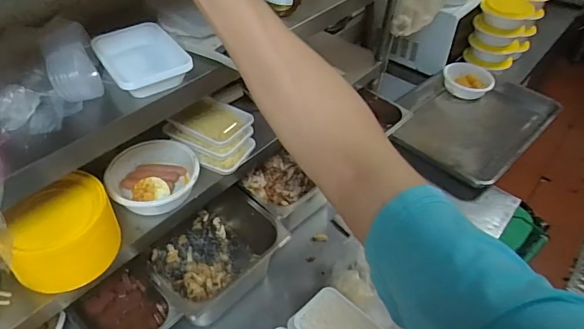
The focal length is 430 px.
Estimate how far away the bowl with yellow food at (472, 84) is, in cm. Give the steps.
Opposite edges: (443, 81), (495, 81)
Real span: about 18.1 cm
Span in the image = 495 - 443 = 52 px
Distance = focal length * real span / span in the image = 430 * 18.1 / 52 = 149.7 cm
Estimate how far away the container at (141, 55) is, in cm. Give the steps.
Opposite edges: (106, 71), (181, 47)
Real span: about 12.5 cm
Span in the image = sqrt((181 - 106)^2 + (71 - 47)^2) = 79 px
Distance = focal length * real span / span in the image = 430 * 12.5 / 79 = 68.0 cm
